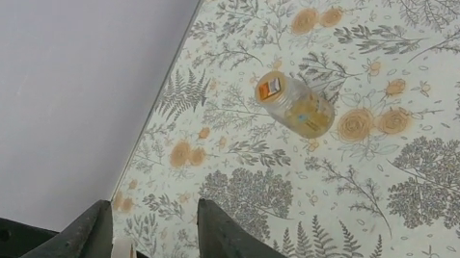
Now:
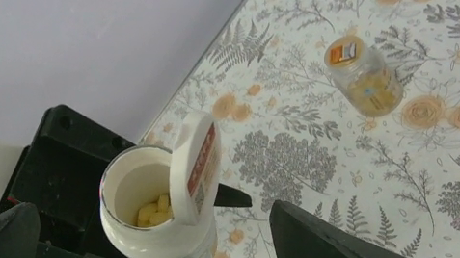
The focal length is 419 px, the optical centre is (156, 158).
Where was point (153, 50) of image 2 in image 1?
[105, 113]
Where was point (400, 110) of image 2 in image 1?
[336, 127]
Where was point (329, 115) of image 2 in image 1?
[275, 143]
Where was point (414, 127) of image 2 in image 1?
[351, 140]
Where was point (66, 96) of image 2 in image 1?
[26, 179]
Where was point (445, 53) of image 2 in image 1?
[360, 68]
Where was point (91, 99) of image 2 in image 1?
[54, 172]
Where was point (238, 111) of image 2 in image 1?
[194, 155]
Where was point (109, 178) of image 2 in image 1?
moved
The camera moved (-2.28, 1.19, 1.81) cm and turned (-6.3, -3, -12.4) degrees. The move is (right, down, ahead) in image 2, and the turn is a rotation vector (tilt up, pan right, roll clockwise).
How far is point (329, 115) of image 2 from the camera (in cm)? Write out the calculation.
Match in image 1: (275, 143)
Lens distortion: small
Corrected for the turn = (275, 143) rotated by (6.3, 3, 12.4) degrees = (305, 125)
Parallax in x = 305 - 329 = -24 px
Pixels from centre = 305 - 156 = 149 px
Depth = (focal length * move right - pixels from centre * move ahead) / parallax = (419 * (-2.28) - 149 * 1.81) / (-24) = (-955.32 - 269.69) / (-24) = -1225.01 / (-24) = 51.0 cm
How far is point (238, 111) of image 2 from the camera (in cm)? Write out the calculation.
Match in image 1: (194, 155)
Lens distortion: small
Corrected for the turn = (194, 155) rotated by (6.3, 3, 12.4) degrees = (221, 120)
Parallax in x = 221 - 238 = -17 px
Pixels from centre = 221 - 156 = 65 px
Depth = (focal length * move right - pixels from centre * move ahead) / parallax = (419 * (-2.28) - 65 * 1.81) / (-17) = (-955.32 - 117.65) / (-17) = -1072.97 / (-17) = 63.1 cm
